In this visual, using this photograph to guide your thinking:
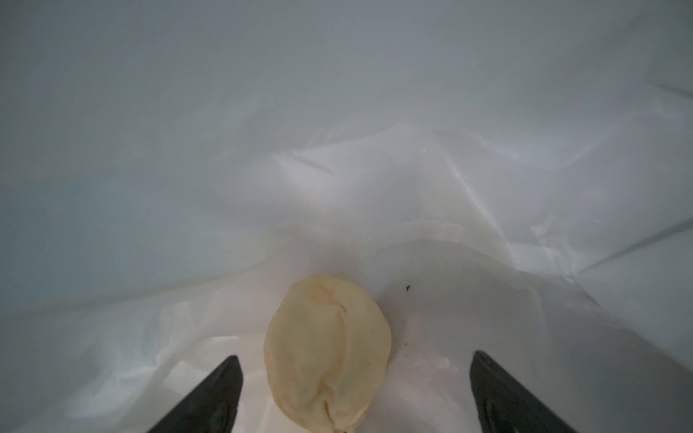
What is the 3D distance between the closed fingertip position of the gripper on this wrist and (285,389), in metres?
0.053

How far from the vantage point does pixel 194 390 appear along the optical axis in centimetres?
7.3

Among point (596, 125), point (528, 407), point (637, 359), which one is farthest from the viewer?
point (596, 125)

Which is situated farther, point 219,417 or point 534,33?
point 534,33

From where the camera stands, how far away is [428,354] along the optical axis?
14.4cm

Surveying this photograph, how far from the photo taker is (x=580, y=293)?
0.377 feet

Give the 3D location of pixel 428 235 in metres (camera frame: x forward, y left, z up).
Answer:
(0.157, -0.050, -0.006)

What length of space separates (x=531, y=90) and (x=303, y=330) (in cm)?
18.2

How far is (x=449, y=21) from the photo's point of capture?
0.612 feet

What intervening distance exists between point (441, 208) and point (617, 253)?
0.082 metres

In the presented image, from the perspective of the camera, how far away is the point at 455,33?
181mm

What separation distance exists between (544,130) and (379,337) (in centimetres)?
14.2

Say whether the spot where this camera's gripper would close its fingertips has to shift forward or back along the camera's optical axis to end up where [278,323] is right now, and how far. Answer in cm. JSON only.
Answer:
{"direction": "forward", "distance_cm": 3.9}

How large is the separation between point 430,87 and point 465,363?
0.571 feet

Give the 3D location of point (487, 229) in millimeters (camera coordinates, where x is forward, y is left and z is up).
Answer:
(141, -78, -2)

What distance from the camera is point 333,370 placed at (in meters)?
0.121

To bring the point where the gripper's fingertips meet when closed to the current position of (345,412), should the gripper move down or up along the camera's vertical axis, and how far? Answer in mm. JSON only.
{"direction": "down", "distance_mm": 37}

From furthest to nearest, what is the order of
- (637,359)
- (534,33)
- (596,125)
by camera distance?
(534,33), (596,125), (637,359)

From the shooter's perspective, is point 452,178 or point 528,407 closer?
point 528,407

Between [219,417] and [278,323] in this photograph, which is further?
[278,323]

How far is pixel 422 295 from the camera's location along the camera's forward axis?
0.153 metres

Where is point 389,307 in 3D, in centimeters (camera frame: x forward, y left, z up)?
(16.2, -2.5, -5.1)

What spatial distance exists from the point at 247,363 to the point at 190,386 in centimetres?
7.2

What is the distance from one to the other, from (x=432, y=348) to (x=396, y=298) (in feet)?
0.109

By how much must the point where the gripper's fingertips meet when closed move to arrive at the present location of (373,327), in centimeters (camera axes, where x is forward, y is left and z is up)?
(4.1, -1.3, -0.2)

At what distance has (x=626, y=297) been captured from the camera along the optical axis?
10.7 centimetres

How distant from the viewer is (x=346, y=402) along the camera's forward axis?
12.1cm
